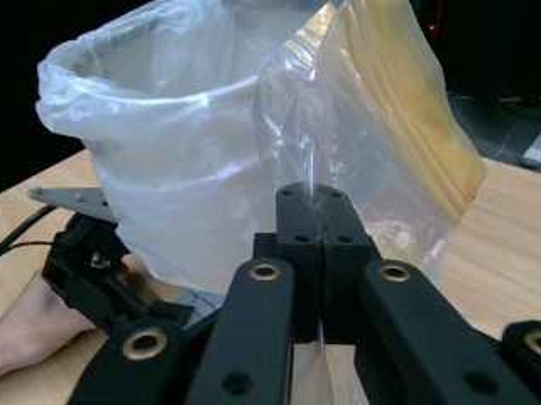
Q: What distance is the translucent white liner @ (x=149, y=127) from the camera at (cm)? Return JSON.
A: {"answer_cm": 16.6}
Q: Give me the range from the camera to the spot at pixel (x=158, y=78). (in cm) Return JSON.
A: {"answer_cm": 31.0}
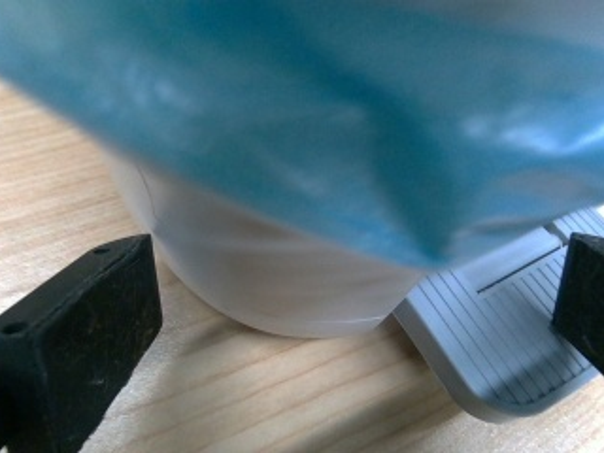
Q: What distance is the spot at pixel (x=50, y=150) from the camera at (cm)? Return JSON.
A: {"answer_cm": 13.7}
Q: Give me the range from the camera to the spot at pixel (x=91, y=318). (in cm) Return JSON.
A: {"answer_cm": 6.5}
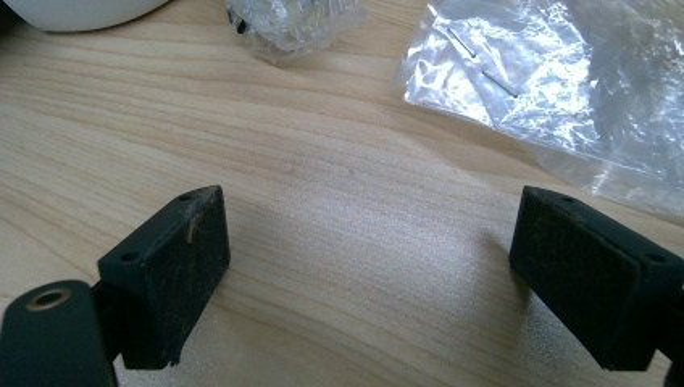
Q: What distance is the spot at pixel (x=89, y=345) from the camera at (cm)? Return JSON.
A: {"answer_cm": 4.8}
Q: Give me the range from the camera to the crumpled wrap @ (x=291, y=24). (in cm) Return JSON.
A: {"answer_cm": 12.4}
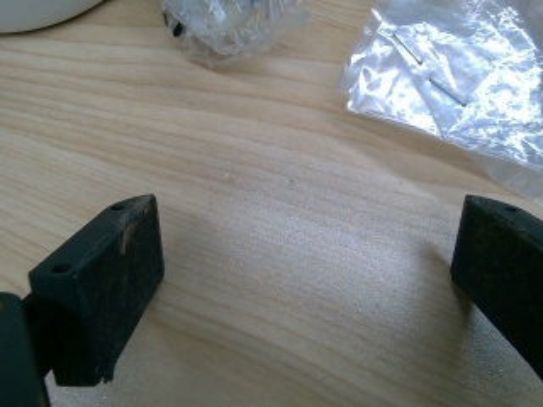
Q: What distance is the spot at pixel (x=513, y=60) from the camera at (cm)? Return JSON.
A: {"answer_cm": 12.7}
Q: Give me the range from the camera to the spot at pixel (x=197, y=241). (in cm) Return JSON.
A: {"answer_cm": 10.6}
